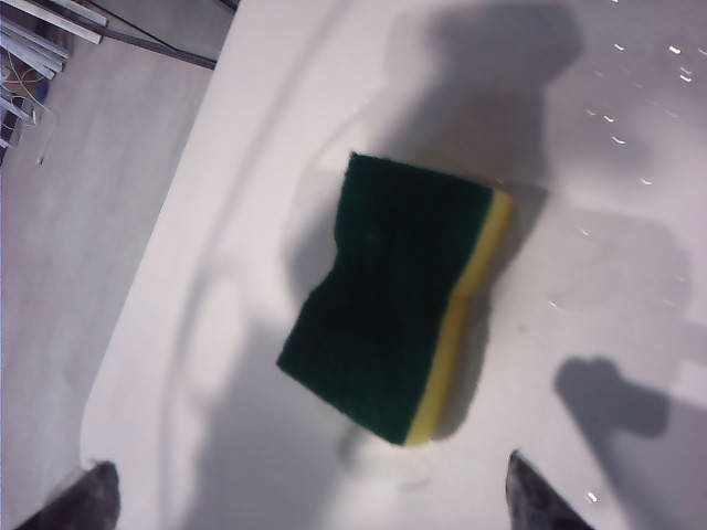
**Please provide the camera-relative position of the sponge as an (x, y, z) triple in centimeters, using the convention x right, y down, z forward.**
(1.4, 1.2, 20.1)

